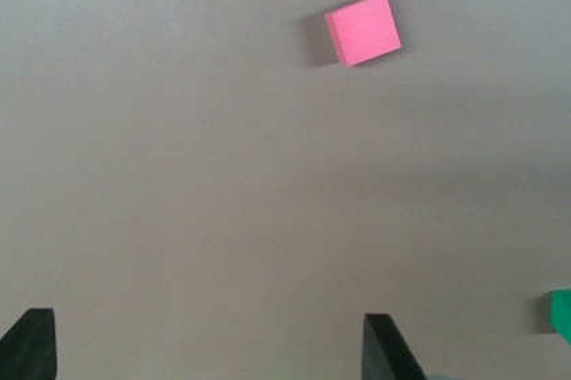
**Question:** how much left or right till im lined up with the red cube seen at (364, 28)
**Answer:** Right: 13.8 cm.

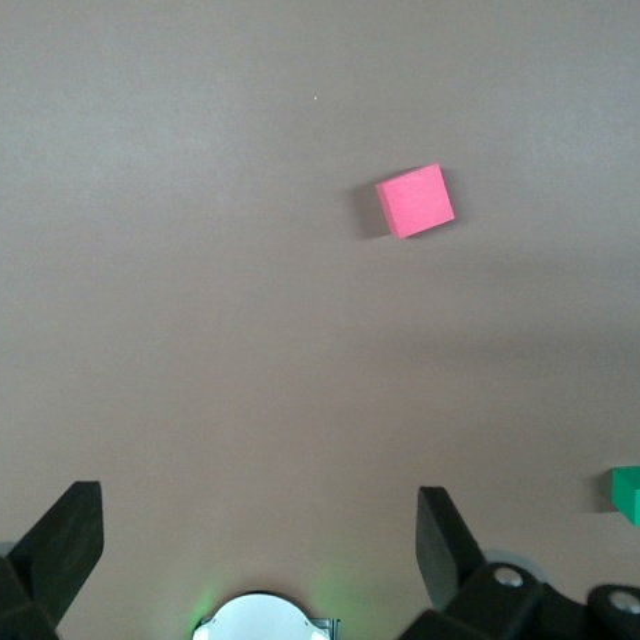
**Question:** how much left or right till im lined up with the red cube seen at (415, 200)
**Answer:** Right: 13.4 cm.

